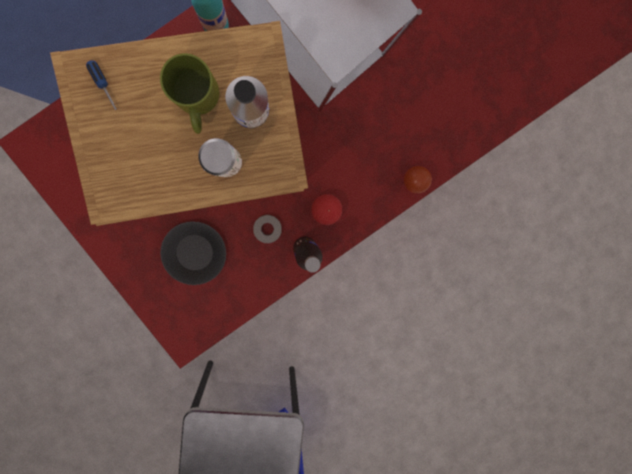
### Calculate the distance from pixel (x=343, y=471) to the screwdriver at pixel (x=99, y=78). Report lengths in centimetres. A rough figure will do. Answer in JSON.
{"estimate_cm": 207}

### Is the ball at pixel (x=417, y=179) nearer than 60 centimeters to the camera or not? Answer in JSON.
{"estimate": false}

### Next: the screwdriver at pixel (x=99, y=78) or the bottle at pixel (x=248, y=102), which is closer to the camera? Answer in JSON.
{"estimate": "bottle"}

